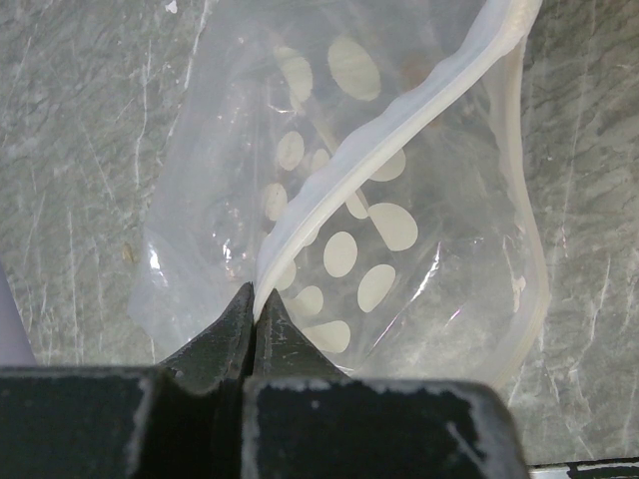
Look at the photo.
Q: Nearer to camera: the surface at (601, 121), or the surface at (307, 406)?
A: The surface at (307, 406) is closer.
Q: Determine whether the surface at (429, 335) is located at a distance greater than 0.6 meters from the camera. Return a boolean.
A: False
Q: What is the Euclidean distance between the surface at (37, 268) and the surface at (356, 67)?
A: Estimated: 0.397 meters.
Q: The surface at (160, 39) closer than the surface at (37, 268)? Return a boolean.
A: True
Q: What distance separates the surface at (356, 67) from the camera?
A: Roughly 0.319 meters.
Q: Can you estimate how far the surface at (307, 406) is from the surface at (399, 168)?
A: Close to 0.302 meters.
